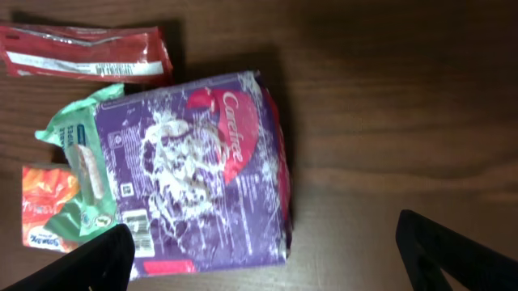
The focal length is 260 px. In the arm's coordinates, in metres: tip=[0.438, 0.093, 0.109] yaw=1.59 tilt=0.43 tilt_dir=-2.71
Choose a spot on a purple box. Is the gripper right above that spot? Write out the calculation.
Purple box: at (191, 134)
Where the gripper would land: (275, 201)
Error right in the picture ≈ -0.049 m
Error up in the picture ≈ 0.039 m
Picture right, in the arm's axes = (cos(yaw), sin(yaw)) = (cos(1.59), sin(1.59)) = (-0.019, 1.000)
Picture up, in the arm's axes = (-sin(yaw), cos(yaw)) = (-1.000, -0.019)
Move = error right × picture right + error up × picture up = -0.049 × (-0.019, 1.000) + 0.039 × (-1.000, -0.019) = (-0.038, -0.050) m
New position = tip + move = (0.438, 0.093) + (-0.038, -0.050) = (0.400, 0.043) m
Length of the move = √((-0.038)² + (-0.050)²) = 0.063 m
Lined up (within 0.02 m)? 0.063 ≥ 0.02, so no
